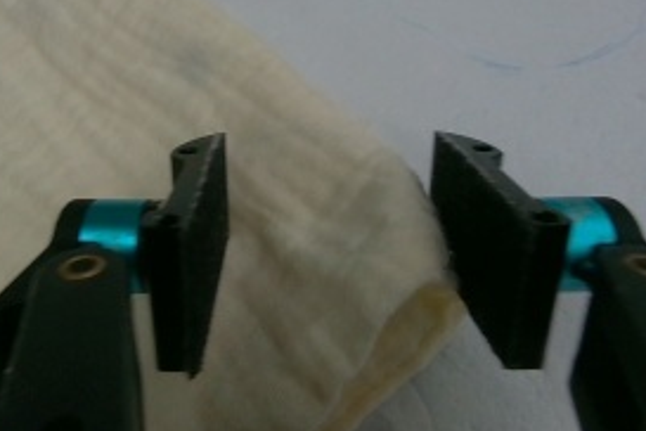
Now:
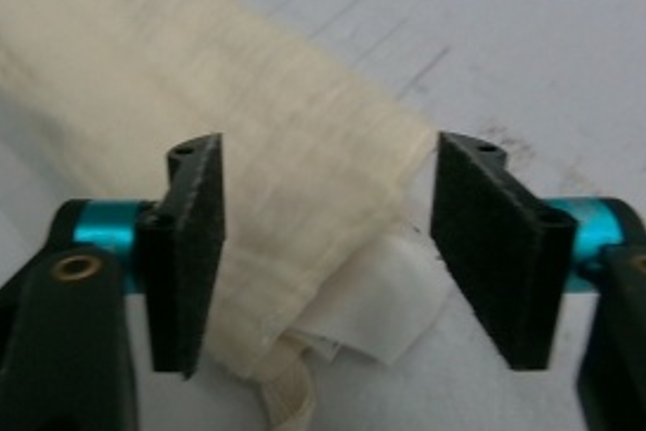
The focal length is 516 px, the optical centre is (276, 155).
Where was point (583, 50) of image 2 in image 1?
hidden
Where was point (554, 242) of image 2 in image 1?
on the gripper
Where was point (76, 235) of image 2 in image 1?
on the gripper
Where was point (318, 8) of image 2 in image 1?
hidden
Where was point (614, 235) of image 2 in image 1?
on the gripper
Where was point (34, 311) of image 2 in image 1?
on the gripper
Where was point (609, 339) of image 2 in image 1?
on the gripper
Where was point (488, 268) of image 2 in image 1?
on the gripper
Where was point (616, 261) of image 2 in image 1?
on the gripper
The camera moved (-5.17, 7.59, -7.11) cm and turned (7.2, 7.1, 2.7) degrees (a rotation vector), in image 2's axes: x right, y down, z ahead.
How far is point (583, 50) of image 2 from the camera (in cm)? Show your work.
Match in image 1: hidden, so can't triangulate
Depth by eye ≈ 18.1 cm
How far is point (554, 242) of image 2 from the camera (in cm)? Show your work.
Match in image 1: it moves with the camera, so can't triangulate
Depth by eye ≈ 6.7 cm
